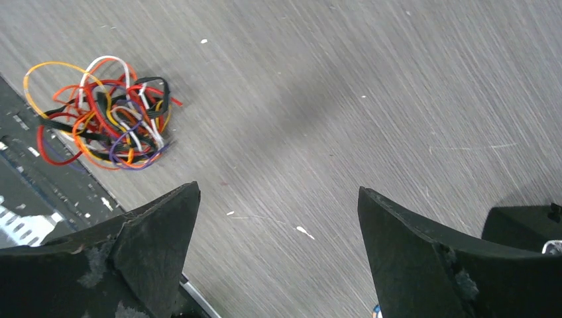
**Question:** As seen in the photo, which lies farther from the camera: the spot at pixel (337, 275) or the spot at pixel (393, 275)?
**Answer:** For the spot at pixel (337, 275) versus the spot at pixel (393, 275), the deeper object is the spot at pixel (337, 275).

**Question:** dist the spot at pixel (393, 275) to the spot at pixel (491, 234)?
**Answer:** The distance from the spot at pixel (393, 275) to the spot at pixel (491, 234) is 30.1 centimetres.

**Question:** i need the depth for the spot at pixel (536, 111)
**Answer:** The spot at pixel (536, 111) sits 30.5 centimetres from the camera.

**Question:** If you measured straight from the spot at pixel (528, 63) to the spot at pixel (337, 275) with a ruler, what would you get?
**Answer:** A straight line from the spot at pixel (528, 63) to the spot at pixel (337, 275) would be 31.1 centimetres long.

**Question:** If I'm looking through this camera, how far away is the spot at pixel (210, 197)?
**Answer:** The camera sees the spot at pixel (210, 197) at a depth of 32.5 centimetres.

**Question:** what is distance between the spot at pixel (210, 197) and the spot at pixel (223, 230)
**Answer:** The distance from the spot at pixel (210, 197) to the spot at pixel (223, 230) is 4.4 centimetres.

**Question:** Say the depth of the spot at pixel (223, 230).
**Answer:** The spot at pixel (223, 230) lies at roughly 33.4 centimetres from the camera.

